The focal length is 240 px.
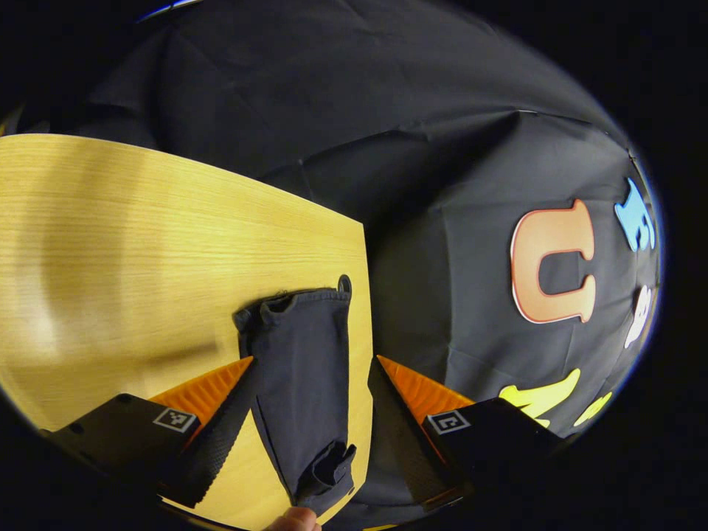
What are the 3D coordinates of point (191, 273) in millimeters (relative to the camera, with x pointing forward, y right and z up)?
(149, -123, -7)

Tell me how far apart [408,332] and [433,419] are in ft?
1.53

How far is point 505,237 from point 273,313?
0.49 meters

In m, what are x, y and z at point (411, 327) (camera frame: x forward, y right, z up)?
(0.510, 0.135, -0.157)

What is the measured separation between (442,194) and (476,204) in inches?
3.17

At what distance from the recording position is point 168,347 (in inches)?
4.75

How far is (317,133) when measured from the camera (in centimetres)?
48.8

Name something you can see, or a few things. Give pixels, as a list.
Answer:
- dark jeans (301, 402)
- wooden table (108, 243)

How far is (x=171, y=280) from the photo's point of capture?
0.13 meters

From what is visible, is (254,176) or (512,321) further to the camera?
(254,176)

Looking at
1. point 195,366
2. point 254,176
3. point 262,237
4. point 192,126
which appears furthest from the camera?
point 254,176

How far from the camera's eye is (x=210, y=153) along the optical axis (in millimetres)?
483

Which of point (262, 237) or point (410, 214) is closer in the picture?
point (262, 237)

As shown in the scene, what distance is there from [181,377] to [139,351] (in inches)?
1.68

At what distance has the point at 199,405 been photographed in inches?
2.71

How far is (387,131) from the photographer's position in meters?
0.49

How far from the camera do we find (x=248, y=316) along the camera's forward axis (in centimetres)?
19.1

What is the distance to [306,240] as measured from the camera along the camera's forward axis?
0.31 meters
